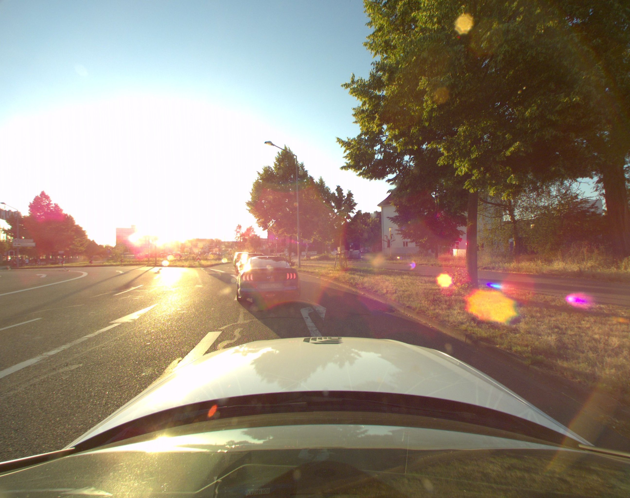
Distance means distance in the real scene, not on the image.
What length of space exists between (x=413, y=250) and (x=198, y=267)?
144ft

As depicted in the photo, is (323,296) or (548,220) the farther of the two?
(548,220)

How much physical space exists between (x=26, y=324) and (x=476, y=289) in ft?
40.6

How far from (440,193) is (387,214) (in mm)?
38631

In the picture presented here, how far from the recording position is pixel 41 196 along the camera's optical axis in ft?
160

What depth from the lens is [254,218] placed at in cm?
2271

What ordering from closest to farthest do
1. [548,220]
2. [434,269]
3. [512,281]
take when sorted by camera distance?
[512,281] < [434,269] < [548,220]

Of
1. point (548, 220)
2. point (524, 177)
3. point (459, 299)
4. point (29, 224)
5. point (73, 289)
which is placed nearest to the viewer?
point (524, 177)

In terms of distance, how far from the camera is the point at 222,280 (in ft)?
42.9

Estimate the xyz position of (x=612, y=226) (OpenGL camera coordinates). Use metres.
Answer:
(13.70, 0.95, -11.01)

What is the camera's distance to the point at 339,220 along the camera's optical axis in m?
16.0

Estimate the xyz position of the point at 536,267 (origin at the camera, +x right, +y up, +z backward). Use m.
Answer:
(11.00, -0.98, -11.97)

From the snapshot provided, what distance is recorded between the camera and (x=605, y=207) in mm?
11031

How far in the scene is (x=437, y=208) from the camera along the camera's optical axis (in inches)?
762

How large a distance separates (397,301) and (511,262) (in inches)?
518

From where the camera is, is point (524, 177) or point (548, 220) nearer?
point (524, 177)

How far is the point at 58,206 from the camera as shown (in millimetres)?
50563

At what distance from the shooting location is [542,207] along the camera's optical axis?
17.3 m

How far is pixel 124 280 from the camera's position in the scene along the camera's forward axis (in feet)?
46.0

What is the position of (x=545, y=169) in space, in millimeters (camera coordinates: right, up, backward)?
(4799, 1641, -5005)

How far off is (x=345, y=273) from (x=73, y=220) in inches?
2646

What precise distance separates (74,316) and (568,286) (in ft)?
48.7

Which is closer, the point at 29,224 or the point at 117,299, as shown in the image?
the point at 117,299
